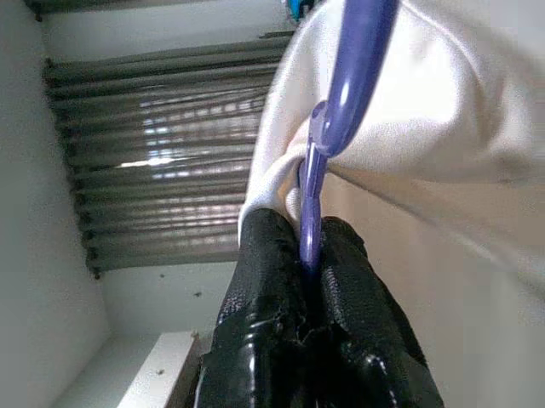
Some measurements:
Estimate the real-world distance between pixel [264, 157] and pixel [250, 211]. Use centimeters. Approximately 2.9 cm
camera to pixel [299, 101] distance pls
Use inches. Approximately 4.4 in
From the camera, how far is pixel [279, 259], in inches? Approximately 2.7 in
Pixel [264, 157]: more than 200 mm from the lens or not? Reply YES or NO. NO
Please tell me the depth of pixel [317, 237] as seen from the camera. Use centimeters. Approximately 7.5 cm
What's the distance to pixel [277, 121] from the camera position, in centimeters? Approximately 11.3 cm
